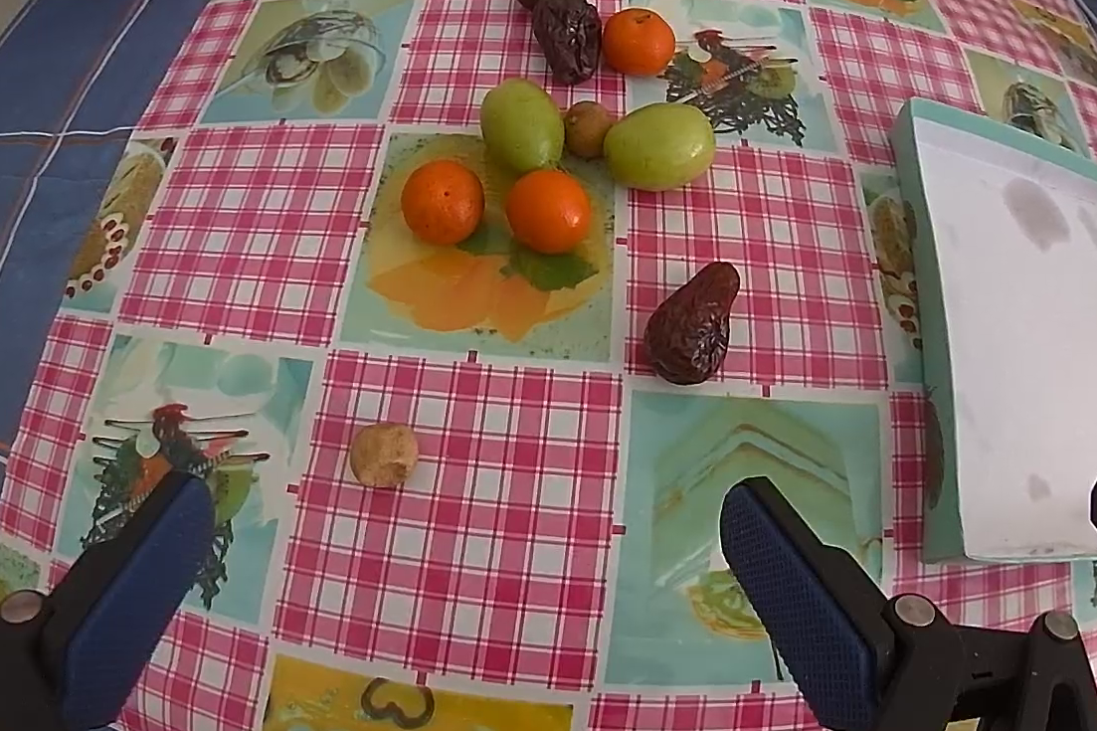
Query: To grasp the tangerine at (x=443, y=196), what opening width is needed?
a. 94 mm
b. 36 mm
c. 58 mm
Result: b
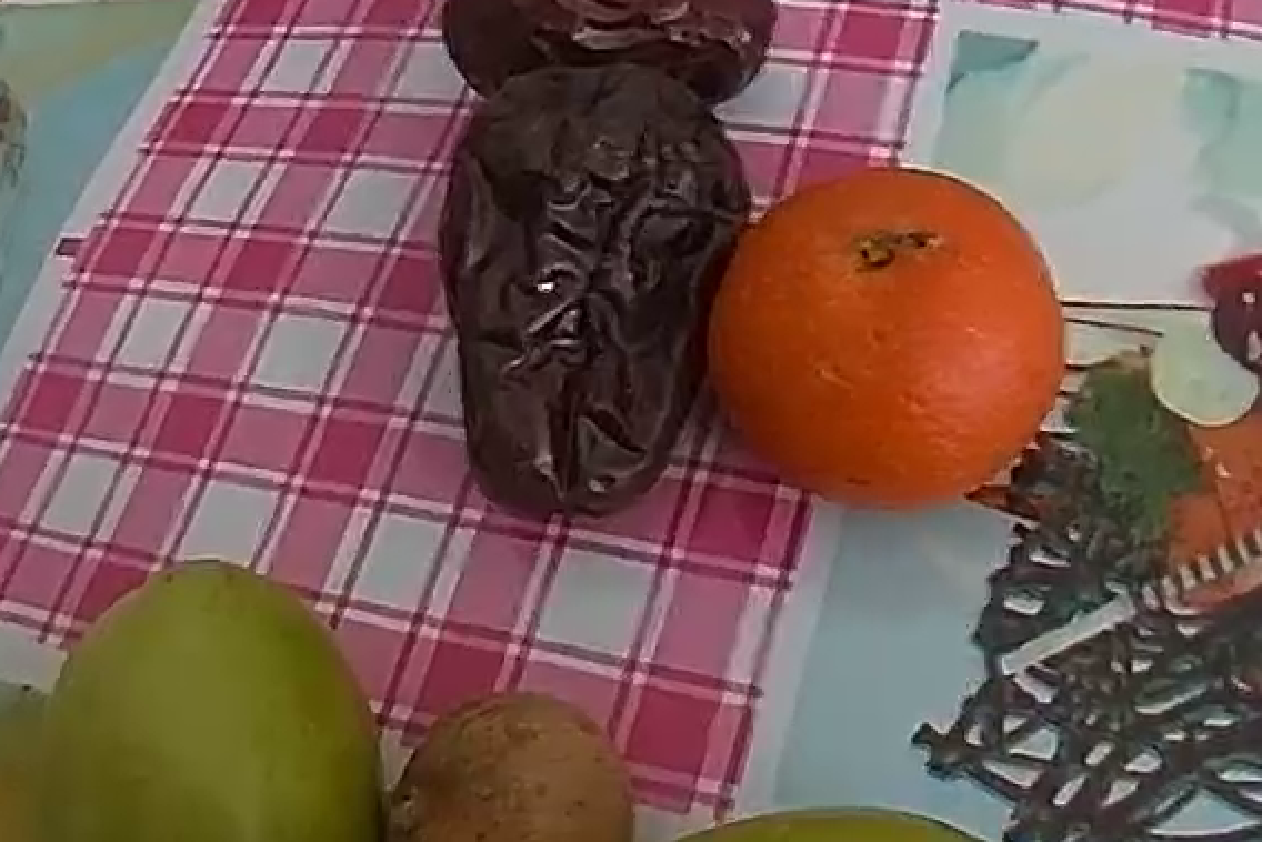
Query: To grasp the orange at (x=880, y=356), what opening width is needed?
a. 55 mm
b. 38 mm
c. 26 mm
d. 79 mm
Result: b
